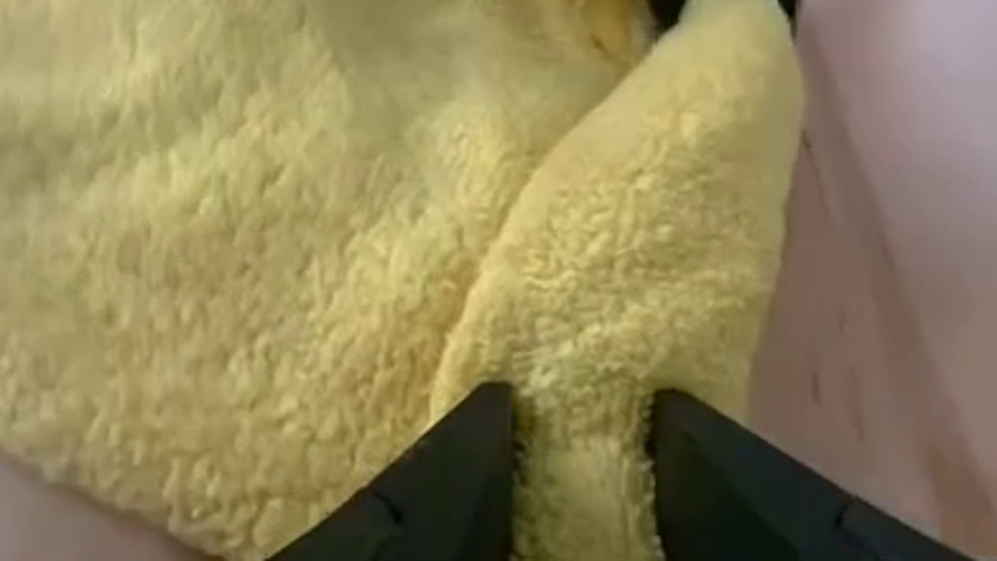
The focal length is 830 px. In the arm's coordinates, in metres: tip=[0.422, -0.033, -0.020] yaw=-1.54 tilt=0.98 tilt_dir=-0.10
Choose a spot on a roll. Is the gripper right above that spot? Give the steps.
Roll: at (628, 307)
Going straight down, the gripper lands at: (595, 432)
Gap right in the picture: about 0.002 m
Gap up in the picture: about 0.014 m
Picture right, in the arm's axes = (cos(yaw), sin(yaw)) = (cos(-1.54), sin(-1.54)) = (0.031, -1.000)
Picture up, in the arm's axes = (-sin(yaw), cos(yaw)) = (1.000, 0.031)
Move = gap right * picture right + gap up * picture up = 0.002 * (0.031, -1.000) + 0.014 * (1.000, 0.031) = (0.014, -0.002) m
New position = tip + move = (0.422, -0.033) + (0.014, -0.002) = (0.436, -0.035) m
Distance to move = sqrt(0.014^2 + (-0.002)^2) = 0.014 m
Lined up (within 0.02 m)? 0.014 < 0.02, so yes
